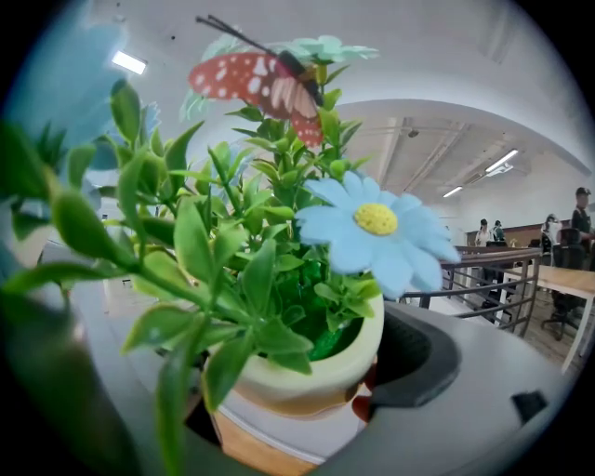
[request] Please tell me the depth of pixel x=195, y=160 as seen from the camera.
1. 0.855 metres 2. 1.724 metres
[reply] 2
